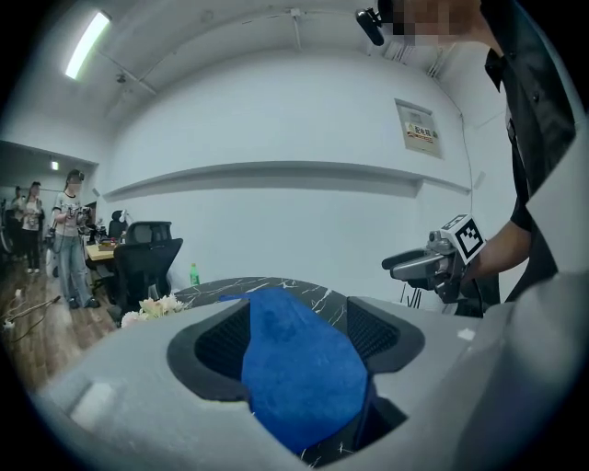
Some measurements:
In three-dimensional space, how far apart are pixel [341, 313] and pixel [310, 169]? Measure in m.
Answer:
~0.984 meters
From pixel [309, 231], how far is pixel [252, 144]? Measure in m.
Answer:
~0.801 meters
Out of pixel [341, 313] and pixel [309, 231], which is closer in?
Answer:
Pixel [341, 313]
